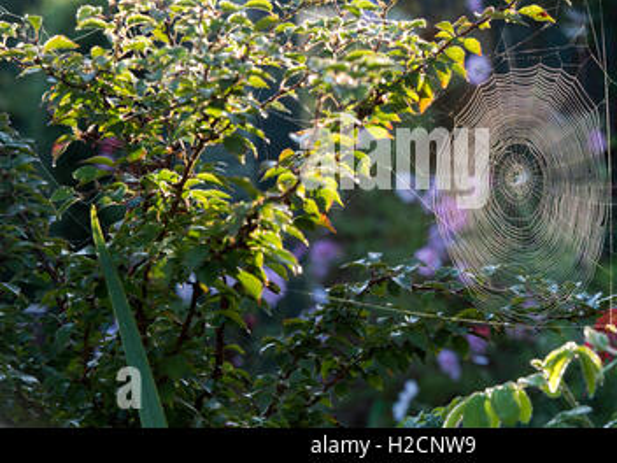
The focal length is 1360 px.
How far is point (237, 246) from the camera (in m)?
1.447
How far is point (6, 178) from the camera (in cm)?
168.6
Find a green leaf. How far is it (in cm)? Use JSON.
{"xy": [128, 332], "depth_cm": 135.7}
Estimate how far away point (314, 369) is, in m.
1.744
